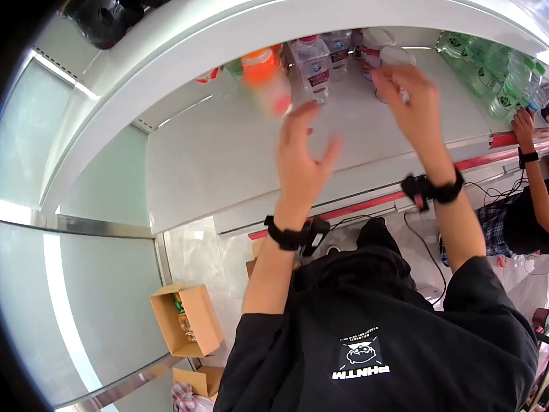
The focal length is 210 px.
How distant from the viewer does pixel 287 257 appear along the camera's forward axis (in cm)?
34.0

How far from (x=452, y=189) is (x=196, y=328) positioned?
161.3 cm

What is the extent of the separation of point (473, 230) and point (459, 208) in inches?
2.15

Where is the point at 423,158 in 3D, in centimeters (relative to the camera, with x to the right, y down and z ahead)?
(19.3, -6.5, 22.3)

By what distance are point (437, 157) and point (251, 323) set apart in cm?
39.2

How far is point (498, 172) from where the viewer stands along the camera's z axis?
3.258ft

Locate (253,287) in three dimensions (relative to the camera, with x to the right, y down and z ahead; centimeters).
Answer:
(-3.8, 13.9, 34.4)

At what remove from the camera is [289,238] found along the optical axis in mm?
320

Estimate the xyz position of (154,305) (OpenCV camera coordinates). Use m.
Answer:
(-1.035, 0.792, 1.408)

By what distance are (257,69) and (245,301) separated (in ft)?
1.363

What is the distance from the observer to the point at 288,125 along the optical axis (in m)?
0.265

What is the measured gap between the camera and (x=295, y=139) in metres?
0.261

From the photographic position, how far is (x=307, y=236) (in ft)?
1.085

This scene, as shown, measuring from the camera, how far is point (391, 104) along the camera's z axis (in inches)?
8.35

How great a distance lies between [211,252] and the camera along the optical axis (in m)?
1.740

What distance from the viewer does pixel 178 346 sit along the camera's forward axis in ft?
4.772

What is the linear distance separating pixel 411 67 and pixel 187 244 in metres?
2.012
